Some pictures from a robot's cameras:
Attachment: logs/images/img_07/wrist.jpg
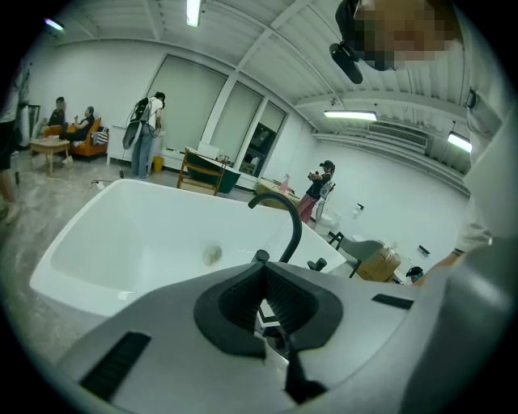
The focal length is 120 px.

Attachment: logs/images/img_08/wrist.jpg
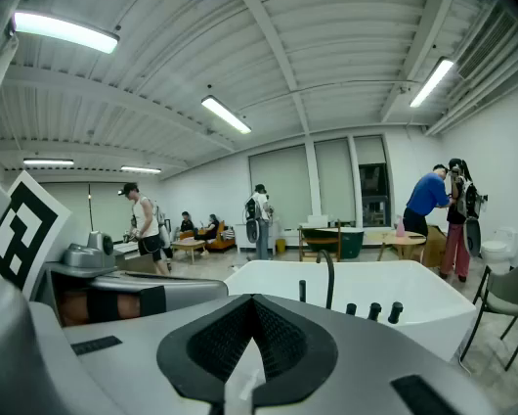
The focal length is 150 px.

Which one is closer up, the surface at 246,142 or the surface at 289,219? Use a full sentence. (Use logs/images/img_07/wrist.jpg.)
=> Of the surface at 246,142 and the surface at 289,219, nearest the camera position is the surface at 289,219.
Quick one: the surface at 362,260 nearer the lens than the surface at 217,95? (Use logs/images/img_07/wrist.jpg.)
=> yes
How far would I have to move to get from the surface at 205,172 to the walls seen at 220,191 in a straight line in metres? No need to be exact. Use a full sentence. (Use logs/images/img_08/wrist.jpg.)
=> The surface at 205,172 and the walls seen at 220,191 are 0.8 meters apart.
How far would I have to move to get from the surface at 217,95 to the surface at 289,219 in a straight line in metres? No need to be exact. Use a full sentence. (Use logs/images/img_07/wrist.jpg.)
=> The surface at 289,219 lies at a distance from the surface at 217,95 of about 3.1 meters.
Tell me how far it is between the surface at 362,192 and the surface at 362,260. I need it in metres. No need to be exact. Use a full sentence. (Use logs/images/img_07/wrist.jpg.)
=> The 3D distance between the surface at 362,192 and the surface at 362,260 comes to 2.3 meters.
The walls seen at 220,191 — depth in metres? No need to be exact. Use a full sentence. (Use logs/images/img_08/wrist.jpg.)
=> The walls seen at 220,191 appear at a camera distance of 4.2 meters.
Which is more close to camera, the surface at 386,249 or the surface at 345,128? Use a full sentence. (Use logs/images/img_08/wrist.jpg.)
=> Between the surface at 386,249 and the surface at 345,128, the lens is nearest to the surface at 386,249.
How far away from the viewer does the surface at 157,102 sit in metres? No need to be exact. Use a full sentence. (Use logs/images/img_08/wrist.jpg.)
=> The distance from the camera to the surface at 157,102 is 1.8 meters.
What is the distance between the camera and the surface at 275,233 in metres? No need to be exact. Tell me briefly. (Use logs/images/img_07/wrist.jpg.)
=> The camera depth at the surface at 275,233 is 1.2 meters.
